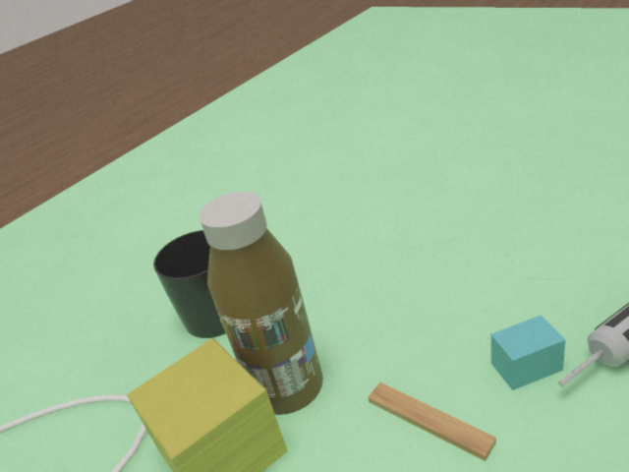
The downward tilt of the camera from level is 35 deg.
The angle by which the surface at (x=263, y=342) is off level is 90 deg.
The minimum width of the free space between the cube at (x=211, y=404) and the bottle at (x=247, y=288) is 0.2 inches.
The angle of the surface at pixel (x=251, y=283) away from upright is 21 deg.
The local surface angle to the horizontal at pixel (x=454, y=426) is 0 deg.
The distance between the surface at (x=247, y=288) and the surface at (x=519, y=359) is 5.7 inches.
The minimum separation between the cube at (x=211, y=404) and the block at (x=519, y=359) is 4.9 inches.
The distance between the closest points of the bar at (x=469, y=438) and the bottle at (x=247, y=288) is 1.2 inches.
